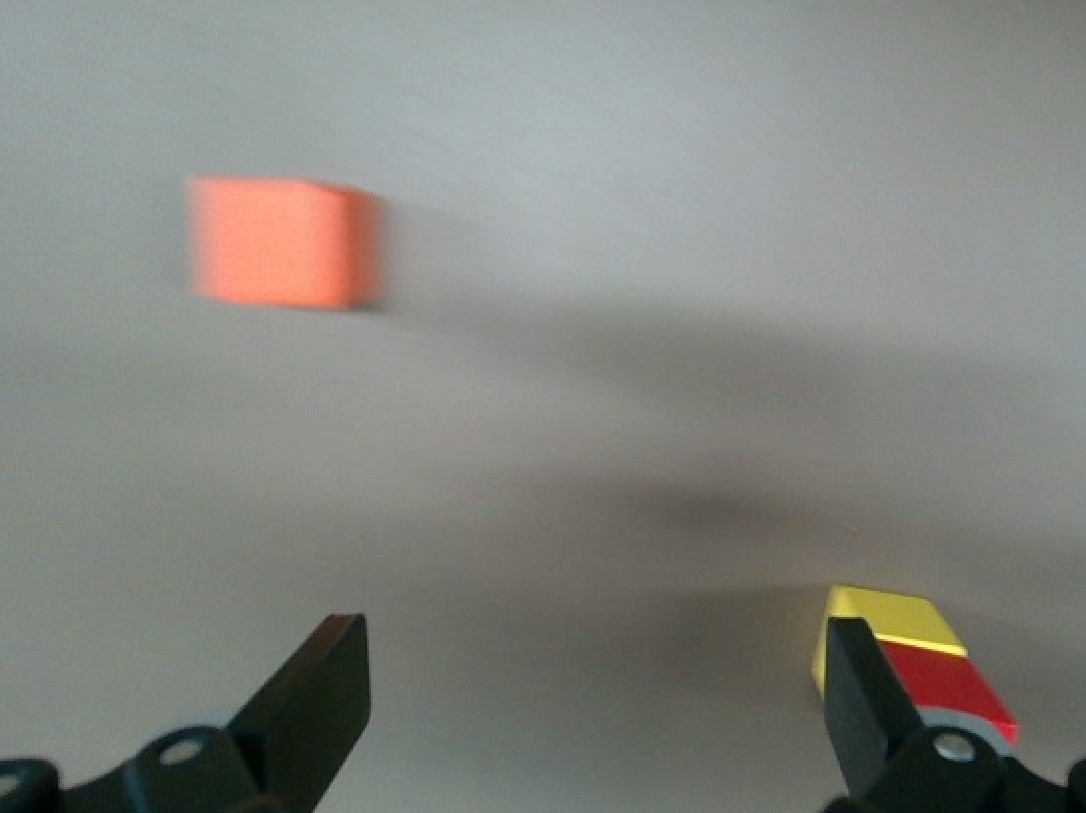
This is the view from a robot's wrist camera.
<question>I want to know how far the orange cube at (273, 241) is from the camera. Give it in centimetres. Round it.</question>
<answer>about 32 centimetres</answer>
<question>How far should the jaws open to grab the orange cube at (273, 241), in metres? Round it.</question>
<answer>about 0.05 metres</answer>
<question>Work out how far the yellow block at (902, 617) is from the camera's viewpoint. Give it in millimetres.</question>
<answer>about 363 millimetres</answer>
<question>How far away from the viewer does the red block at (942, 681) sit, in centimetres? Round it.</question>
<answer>about 31 centimetres</answer>
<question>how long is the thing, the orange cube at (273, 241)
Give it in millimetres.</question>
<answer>about 89 millimetres</answer>
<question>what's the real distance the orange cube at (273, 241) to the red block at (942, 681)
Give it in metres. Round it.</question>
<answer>about 0.33 metres</answer>
